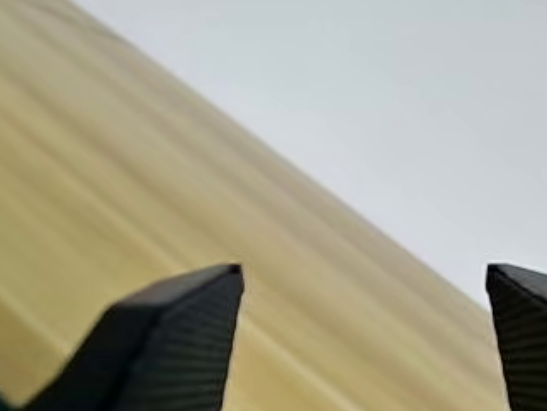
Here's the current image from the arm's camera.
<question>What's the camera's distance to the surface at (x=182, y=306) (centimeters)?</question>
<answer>Somewhere near 7.5 centimeters.</answer>
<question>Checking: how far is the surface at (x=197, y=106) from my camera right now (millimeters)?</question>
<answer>Around 646 millimeters.</answer>
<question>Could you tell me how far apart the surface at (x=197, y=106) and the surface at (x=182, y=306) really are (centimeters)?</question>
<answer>It's about 59.2 centimeters.</answer>
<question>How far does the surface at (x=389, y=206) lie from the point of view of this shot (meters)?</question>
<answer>Its depth is about 0.624 meters.</answer>
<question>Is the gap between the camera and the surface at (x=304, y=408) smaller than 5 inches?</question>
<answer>No</answer>
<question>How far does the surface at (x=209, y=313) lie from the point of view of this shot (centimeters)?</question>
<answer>Around 8.5 centimeters.</answer>
